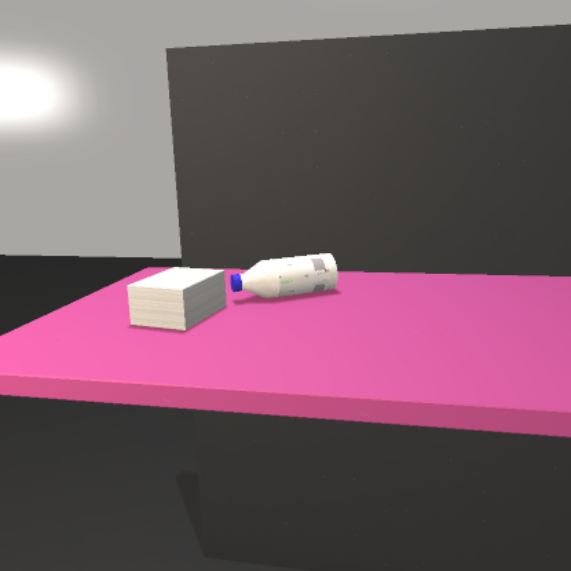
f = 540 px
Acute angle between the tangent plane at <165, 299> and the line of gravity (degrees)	0
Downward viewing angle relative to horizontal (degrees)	15
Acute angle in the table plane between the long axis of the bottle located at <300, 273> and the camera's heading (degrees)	71
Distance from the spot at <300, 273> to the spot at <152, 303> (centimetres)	26
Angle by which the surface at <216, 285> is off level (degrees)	90
